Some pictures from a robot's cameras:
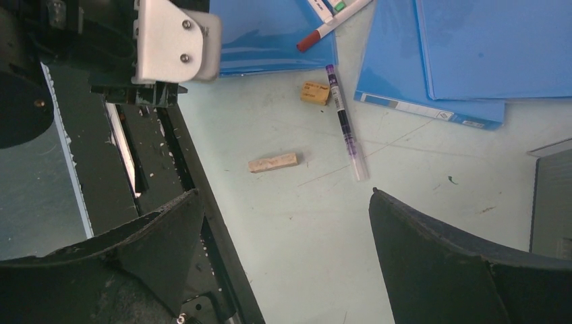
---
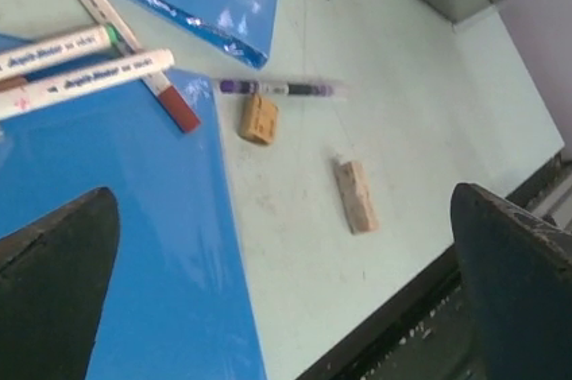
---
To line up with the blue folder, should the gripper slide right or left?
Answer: left
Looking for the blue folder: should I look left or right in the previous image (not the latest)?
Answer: right
